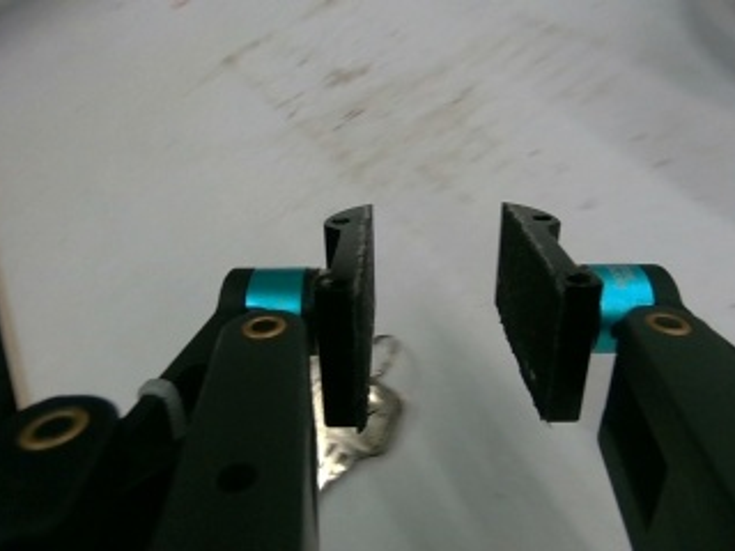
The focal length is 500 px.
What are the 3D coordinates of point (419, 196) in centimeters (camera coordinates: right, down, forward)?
(2.0, -3.0, 18.9)

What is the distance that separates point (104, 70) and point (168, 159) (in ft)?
0.372

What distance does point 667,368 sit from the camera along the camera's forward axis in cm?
6.3

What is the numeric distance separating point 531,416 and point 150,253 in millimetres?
159

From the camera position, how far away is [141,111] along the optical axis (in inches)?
10.64

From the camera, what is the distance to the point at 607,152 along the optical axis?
0.587ft

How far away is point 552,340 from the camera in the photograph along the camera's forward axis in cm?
8.3

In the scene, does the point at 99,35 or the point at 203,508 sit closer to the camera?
the point at 203,508

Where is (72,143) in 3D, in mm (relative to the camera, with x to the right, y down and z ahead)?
(-154, -69, 269)

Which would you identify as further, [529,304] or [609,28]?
[609,28]

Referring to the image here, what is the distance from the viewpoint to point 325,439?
0.146 meters

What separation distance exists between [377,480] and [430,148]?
0.128m

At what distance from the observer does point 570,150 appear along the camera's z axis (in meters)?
0.184

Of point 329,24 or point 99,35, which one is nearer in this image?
point 329,24

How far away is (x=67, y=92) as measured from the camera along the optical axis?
0.300 meters

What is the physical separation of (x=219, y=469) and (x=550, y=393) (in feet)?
0.187

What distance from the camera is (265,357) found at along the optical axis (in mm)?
70
